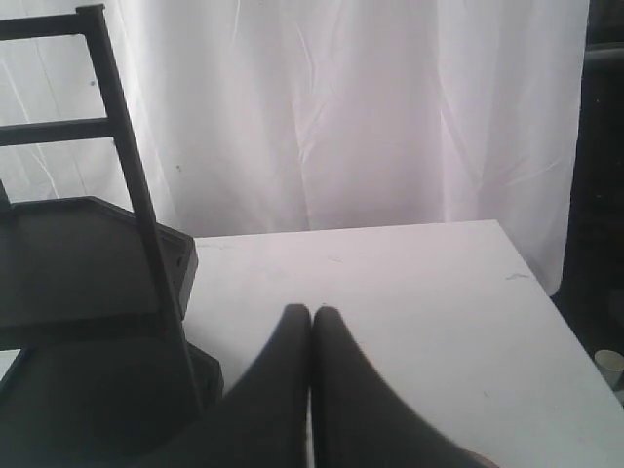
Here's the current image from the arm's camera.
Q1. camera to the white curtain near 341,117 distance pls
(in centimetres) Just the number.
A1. 77.5

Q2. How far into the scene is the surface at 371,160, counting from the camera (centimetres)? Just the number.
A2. 80.7

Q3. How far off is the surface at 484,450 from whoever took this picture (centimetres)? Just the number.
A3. 42.8

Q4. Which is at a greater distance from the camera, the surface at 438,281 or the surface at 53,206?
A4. surface at 438,281

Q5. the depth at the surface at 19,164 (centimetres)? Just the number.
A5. 82.8

